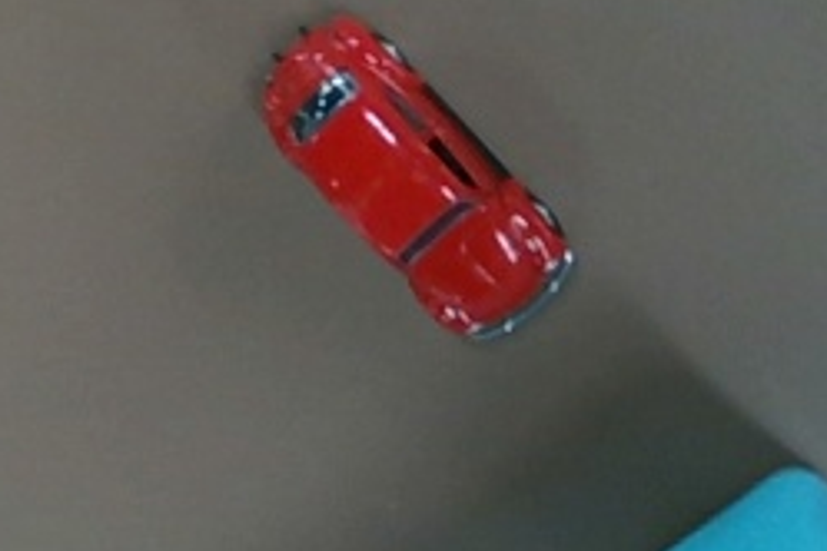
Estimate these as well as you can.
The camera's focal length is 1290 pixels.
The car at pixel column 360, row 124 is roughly 46 mm across.
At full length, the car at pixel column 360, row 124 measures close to 109 mm.
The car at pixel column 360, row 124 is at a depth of 379 mm.
